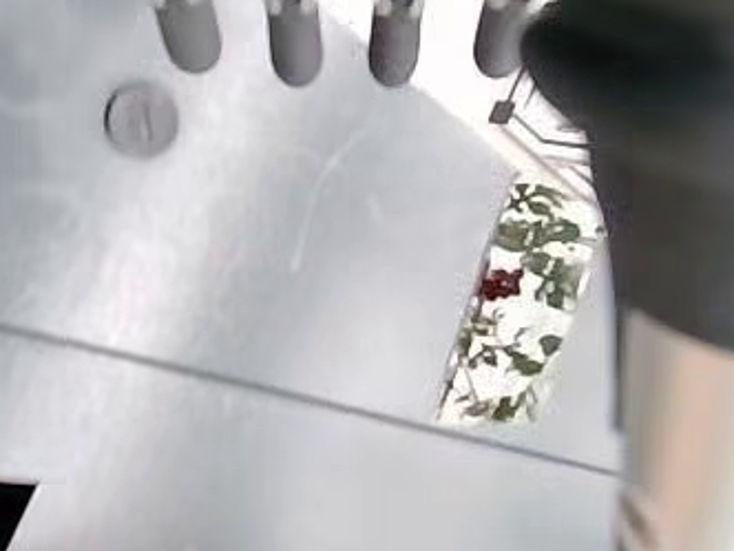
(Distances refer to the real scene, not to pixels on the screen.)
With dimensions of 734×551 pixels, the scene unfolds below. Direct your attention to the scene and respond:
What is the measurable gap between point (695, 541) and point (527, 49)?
2.18 inches

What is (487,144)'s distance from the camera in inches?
14.77

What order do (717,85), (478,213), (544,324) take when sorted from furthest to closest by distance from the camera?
(544,324) → (478,213) → (717,85)

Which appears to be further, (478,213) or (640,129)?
(478,213)

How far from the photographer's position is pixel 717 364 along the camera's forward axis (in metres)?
0.065

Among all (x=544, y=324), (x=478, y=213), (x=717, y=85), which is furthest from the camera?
(x=544, y=324)

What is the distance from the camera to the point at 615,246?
70 mm

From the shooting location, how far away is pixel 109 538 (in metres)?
0.277

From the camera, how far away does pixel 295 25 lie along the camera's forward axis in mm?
168

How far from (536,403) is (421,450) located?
115 millimetres

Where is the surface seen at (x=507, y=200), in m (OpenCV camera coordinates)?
(0.080, -0.044, 0.400)

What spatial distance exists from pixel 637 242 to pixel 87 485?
0.252 metres

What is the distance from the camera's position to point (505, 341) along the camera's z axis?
436 mm

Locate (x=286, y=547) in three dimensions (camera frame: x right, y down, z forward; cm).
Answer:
(-4.0, 13.5, 34.6)

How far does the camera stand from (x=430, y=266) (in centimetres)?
37.0

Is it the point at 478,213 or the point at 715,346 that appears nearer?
the point at 715,346

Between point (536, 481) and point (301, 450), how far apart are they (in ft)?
0.798

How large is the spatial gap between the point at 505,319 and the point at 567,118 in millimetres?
372

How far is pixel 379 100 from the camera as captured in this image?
1.037ft

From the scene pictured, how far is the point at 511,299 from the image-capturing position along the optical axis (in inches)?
16.95

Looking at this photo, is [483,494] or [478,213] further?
[483,494]

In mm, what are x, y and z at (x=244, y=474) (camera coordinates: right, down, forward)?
(-56, 90, 317)

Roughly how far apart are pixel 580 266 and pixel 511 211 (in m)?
0.100
